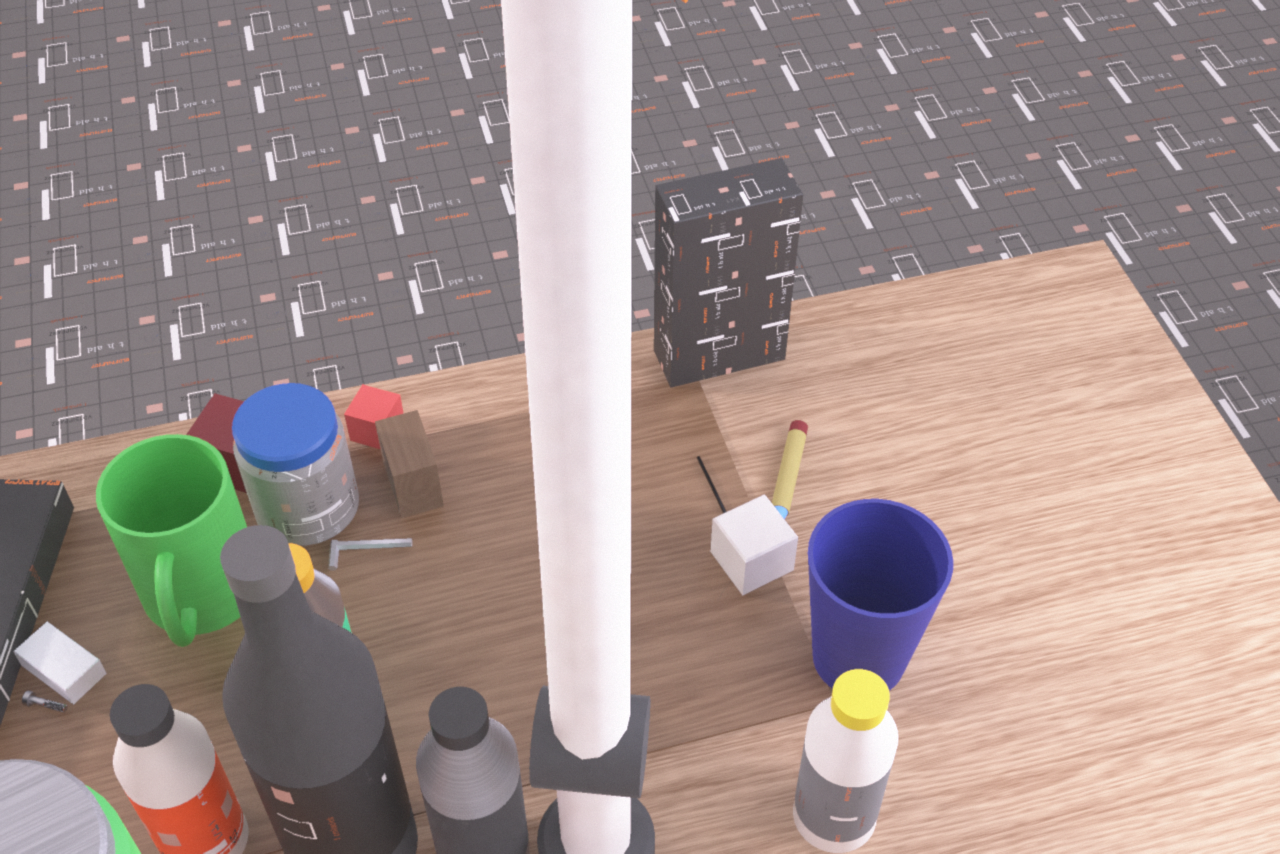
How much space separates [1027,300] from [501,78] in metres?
1.63

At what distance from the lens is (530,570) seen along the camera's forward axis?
1.03m

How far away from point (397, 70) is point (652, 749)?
6.415ft

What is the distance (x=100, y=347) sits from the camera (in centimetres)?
224.1

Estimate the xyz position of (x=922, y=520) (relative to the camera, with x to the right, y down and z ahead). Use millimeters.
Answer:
(170, 56, 915)

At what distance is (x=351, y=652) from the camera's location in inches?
29.39

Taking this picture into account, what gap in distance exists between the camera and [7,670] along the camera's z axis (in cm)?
96.0

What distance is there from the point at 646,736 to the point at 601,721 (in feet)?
0.20

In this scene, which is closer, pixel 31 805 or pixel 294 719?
pixel 31 805

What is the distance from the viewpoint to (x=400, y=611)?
1.01 meters

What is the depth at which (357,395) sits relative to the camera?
108.7 centimetres

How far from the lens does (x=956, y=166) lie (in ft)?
8.20

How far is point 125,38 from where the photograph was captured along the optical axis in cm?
272.1

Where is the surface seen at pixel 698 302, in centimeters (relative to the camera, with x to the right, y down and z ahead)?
(4.1, -8.8, 106.9)

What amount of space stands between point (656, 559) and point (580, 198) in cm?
55.8

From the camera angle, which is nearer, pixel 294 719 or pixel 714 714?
pixel 294 719

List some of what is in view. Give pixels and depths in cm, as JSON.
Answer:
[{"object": "bolt", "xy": [32, 699], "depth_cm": 95.6}, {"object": "cup", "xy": [876, 578], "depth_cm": 96.8}]

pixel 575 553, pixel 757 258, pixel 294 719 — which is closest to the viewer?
pixel 575 553
